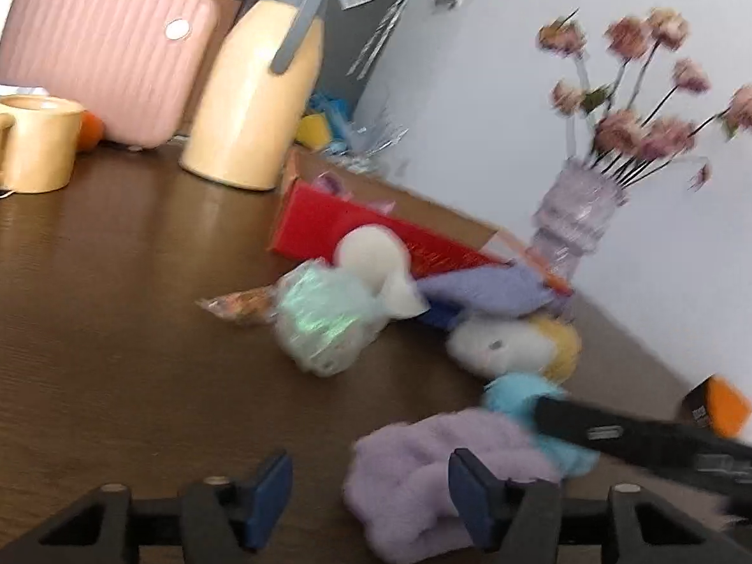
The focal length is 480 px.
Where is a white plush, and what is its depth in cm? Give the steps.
Position in the image: (370, 253)
Edges: (348, 233), (428, 307)
Size in the image = √((428 − 348)² + (307 − 233)²) = 109 px
Physical size ≈ 9.4 cm
Depth = focal length × physical size ÷ size in the image = 480 × 9.4 ÷ 109 = 41.4 cm
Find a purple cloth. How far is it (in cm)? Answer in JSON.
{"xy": [494, 290], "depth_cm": 37.6}
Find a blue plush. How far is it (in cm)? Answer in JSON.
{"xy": [512, 397], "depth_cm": 29.4}
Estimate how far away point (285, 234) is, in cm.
42.4
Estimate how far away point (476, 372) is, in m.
0.366
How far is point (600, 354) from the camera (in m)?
0.615
